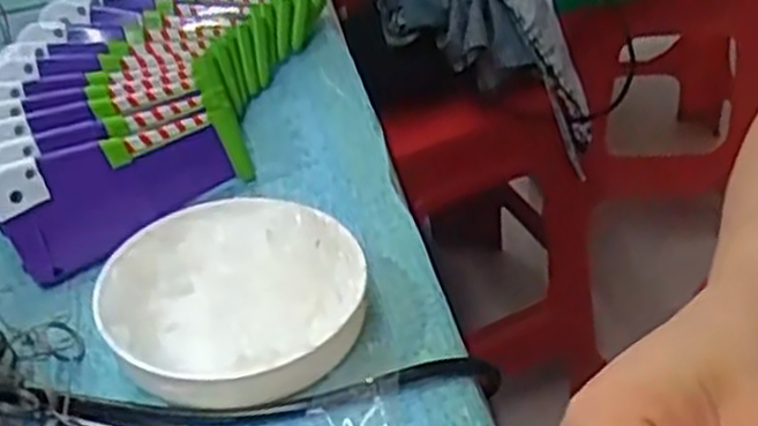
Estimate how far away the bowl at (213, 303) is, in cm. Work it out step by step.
Opposite edges: (92, 303), (367, 303)
Physical size ~ 11.3 cm
Size in the image = 367 - 92 = 275 px
Focal length ~ 900 px
Distance from the camera = focal length * physical size / size in the image = 900 * 11.3 / 275 = 37.0 cm
